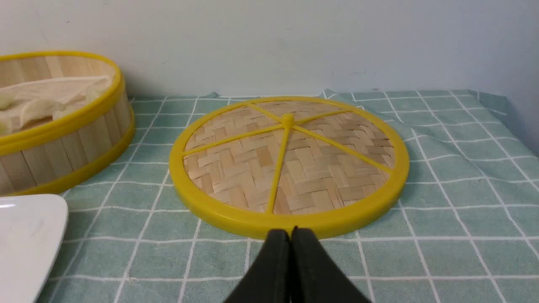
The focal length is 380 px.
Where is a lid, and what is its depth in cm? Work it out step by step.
Location: (294, 159)
Opposite edges: (170, 170), (408, 163)
Size in pixels = √((408 − 170)² + (170 − 163)²) = 238 px
Physical size ≈ 22.4 cm
Distance = focal length × physical size / size in pixels = 380 × 22.4 / 238 = 35.8 cm
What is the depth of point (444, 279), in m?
0.269
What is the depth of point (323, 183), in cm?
33.1
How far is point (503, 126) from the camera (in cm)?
45.8
